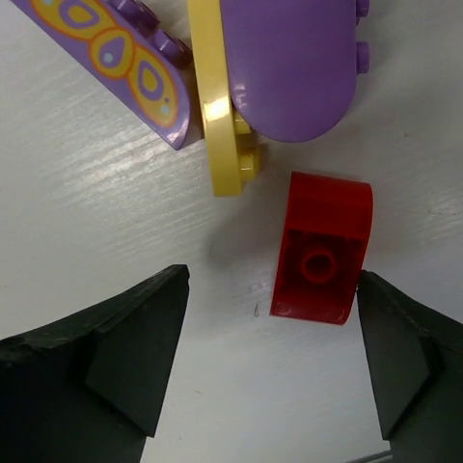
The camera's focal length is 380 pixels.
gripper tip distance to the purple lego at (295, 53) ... 80 mm.
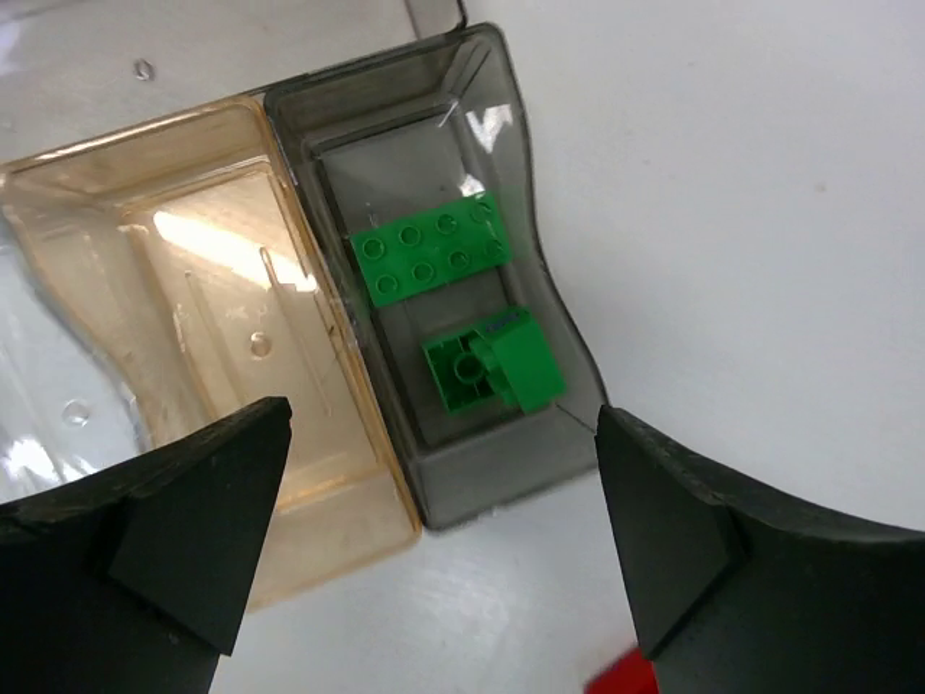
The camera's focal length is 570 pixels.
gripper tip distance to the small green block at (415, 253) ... 106 mm.
